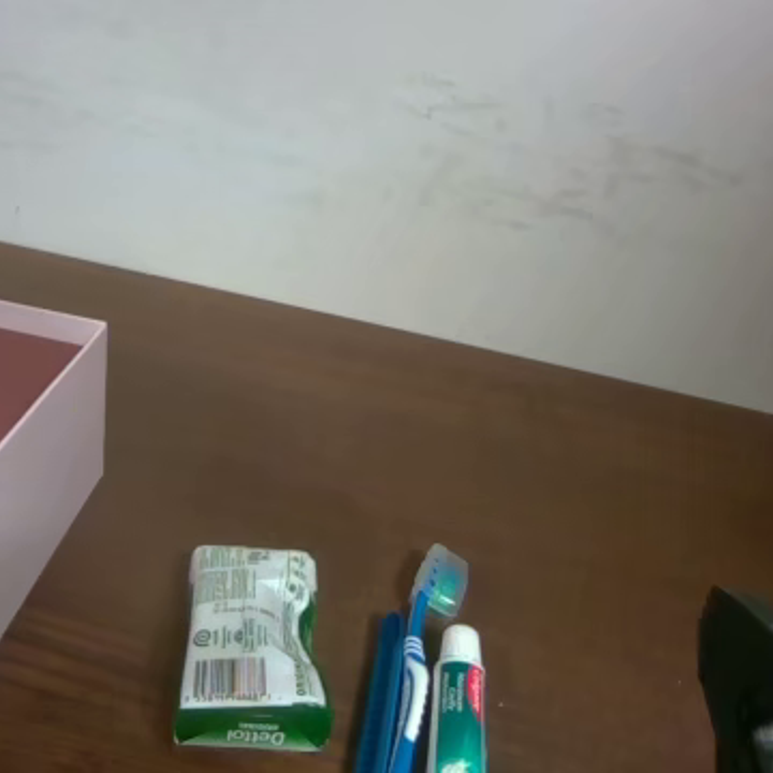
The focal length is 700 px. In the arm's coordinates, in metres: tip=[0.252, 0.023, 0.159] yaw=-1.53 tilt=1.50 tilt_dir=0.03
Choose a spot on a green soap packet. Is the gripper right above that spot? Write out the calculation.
Green soap packet: at (254, 696)
Spot straight below the gripper: below the picture
Gap right in the picture: about 0.004 m
Gap up in the picture: about 0.094 m
Picture right, in the arm's axes = (cos(yaw), sin(yaw)) = (cos(-1.53), sin(-1.53)) = (0.041, -0.999)
Picture up, in the arm's axes = (-sin(yaw), cos(yaw)) = (0.999, 0.041)
Move = gap right * picture right + gap up * picture up = 0.004 * (0.041, -0.999) + 0.094 * (0.999, 0.041) = (0.094, 0.000) m
New position = tip + move = (0.252, 0.023) + (0.094, 0.000) = (0.346, 0.023) m
Length of the move = sqrt(0.094^2 + 0.000^2) = 0.094 m
Lined up (within 0.02 m)? 0.094 >= 0.02, so no
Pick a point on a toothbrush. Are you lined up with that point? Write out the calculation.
Toothbrush: at (443, 572)
Spot straight below the gripper: below the picture
Gap right in the picture: about 0.092 m
Gap up in the picture: about 0.190 m
Picture right, in the arm's axes = (cos(yaw), sin(yaw)) = (cos(-1.53), sin(-1.53)) = (0.041, -0.999)
Picture up, in the arm's axes = (-sin(yaw), cos(yaw)) = (0.999, 0.041)
Move = gap right * picture right + gap up * picture up = 0.092 * (0.041, -0.999) + 0.190 * (0.999, 0.041) = (0.194, -0.084) m
New position = tip + move = (0.252, 0.023) + (0.194, -0.084) = (0.446, -0.061) m
Length of the move = sqrt(0.194^2 + (-0.084)^2) = 0.211 m
Lined up (within 0.02 m)? 0.211 >= 0.02, so no
